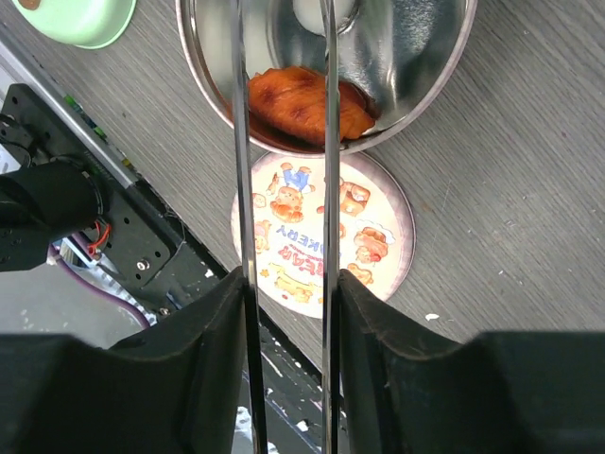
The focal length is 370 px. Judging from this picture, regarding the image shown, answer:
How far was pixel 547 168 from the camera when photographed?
206mm

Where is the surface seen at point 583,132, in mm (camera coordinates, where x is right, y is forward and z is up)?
(151, 194, 52)

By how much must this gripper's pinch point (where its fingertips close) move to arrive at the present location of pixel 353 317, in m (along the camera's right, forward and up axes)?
(0.016, -0.055, -0.004)

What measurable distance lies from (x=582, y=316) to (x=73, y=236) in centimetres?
42.4

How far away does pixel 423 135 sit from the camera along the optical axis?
0.730 feet

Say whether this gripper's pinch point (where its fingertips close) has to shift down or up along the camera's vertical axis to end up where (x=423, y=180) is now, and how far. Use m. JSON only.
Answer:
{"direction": "up", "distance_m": 0.050}

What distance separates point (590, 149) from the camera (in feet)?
0.641

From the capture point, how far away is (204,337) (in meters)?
0.079

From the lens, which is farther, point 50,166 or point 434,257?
point 50,166

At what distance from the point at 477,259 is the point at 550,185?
0.060 metres

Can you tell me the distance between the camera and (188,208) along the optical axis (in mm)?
308

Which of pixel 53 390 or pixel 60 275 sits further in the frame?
pixel 60 275

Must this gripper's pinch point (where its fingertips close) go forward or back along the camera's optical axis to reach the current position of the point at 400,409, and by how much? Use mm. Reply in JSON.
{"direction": "back", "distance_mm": 90}

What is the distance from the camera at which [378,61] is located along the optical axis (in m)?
0.215

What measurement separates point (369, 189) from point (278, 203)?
0.212 ft

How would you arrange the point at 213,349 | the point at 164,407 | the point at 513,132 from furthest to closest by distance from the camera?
the point at 513,132
the point at 213,349
the point at 164,407

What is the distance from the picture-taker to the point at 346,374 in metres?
0.106

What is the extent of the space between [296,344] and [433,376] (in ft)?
0.946

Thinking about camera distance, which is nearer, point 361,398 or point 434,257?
point 361,398

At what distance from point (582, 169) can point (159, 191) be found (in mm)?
294

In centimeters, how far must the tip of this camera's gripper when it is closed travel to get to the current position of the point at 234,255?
16.9

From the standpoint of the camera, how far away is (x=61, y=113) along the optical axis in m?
0.315

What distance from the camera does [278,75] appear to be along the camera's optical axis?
21.1cm

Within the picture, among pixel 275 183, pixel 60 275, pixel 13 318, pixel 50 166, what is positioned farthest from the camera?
pixel 13 318

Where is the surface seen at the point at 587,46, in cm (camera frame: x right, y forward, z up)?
(14.2, 18.0, 9.0)

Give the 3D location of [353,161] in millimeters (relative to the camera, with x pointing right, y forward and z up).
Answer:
(34, 230, 43)

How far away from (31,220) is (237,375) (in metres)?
0.228
